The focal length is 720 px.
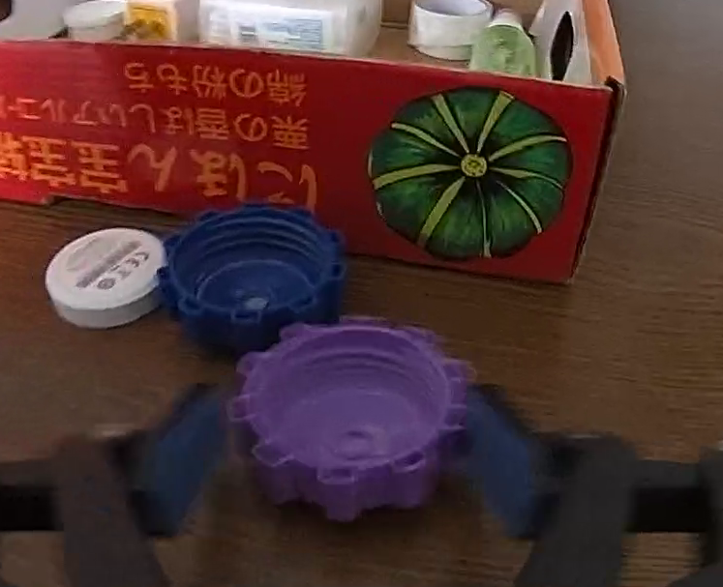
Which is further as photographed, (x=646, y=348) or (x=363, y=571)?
(x=646, y=348)

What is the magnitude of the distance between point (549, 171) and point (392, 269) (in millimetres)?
60

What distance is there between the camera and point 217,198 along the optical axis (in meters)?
0.229

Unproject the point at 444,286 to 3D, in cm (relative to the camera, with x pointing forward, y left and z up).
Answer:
(22.3, -2.6, 0.2)

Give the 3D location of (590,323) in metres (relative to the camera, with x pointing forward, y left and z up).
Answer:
(0.212, -0.070, -0.010)

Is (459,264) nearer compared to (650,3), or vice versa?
(459,264)

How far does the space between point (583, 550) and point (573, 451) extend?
0.027m

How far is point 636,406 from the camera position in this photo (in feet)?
0.610

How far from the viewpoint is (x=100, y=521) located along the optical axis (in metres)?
0.073

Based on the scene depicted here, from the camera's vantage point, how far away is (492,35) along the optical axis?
1.039ft

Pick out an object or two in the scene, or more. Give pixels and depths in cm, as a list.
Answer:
- blue ribbed cap (256, 273): 20.5 cm
- purple ribbed cap (348, 418): 14.8 cm
- green bottle (503, 45): 30.0 cm
- tape roll (445, 21): 34.8 cm
- flat white lid (106, 278): 20.8 cm

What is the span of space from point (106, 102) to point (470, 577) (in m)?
0.173

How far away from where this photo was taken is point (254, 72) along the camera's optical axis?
0.195 meters

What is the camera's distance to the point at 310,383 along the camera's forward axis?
153 mm

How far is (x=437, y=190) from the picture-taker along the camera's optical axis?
20.8 centimetres

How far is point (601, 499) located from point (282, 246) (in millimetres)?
144

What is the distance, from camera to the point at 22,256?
22.9 cm

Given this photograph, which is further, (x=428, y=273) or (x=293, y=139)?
(x=428, y=273)
